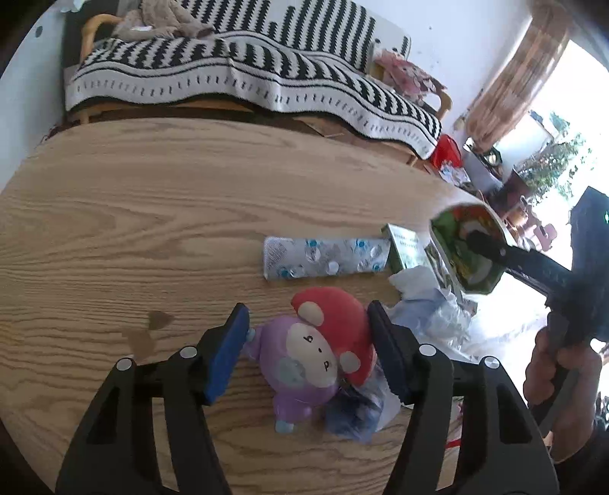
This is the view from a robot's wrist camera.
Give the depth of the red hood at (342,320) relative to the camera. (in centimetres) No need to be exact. 11 cm
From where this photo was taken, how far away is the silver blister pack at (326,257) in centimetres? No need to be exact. 18 cm
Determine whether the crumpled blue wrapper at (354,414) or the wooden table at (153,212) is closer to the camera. the crumpled blue wrapper
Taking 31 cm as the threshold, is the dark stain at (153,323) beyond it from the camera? no
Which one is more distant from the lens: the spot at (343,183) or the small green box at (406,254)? the spot at (343,183)
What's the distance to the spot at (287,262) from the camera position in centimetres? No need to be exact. 17 cm
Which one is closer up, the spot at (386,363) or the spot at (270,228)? the spot at (386,363)
